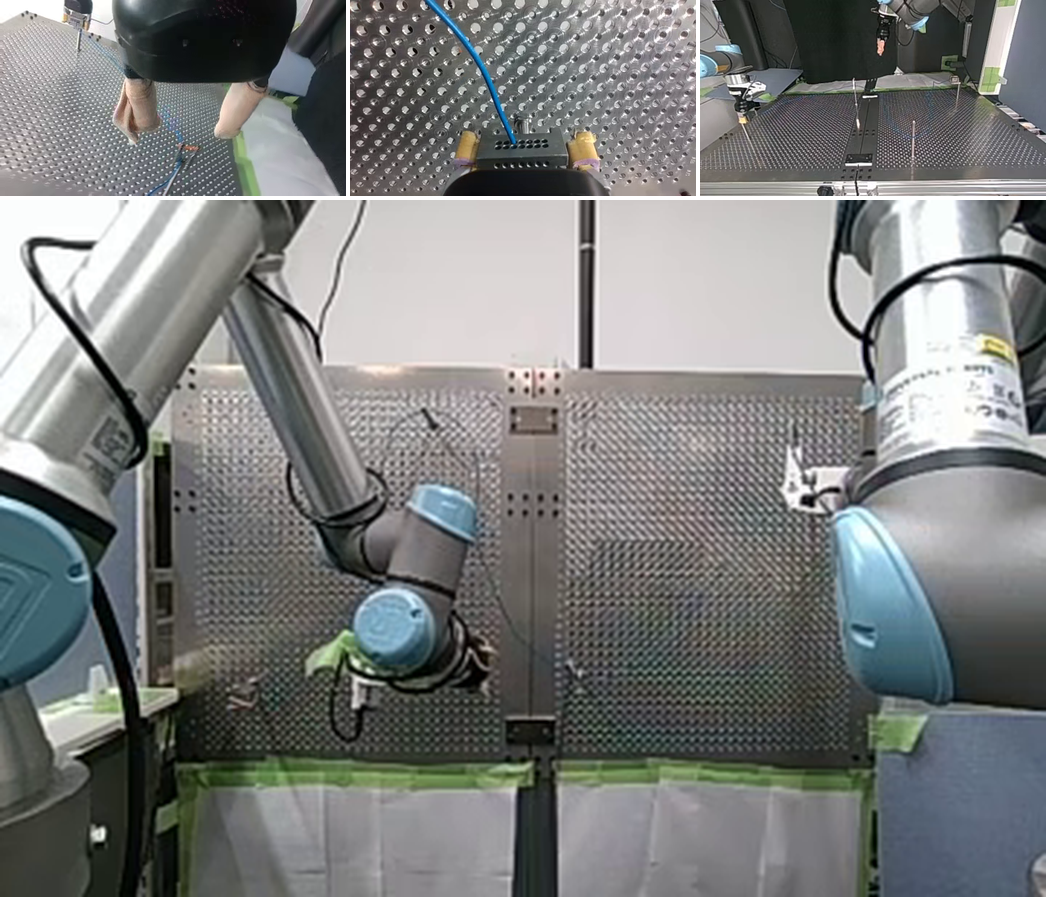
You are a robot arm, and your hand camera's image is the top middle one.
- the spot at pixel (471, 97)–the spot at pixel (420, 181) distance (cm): 13.3
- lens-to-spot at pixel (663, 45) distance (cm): 23.0
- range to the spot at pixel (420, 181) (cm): 29.9
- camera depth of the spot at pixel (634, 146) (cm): 28.3
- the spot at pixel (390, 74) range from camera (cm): 23.6
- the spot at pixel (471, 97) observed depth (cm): 24.9
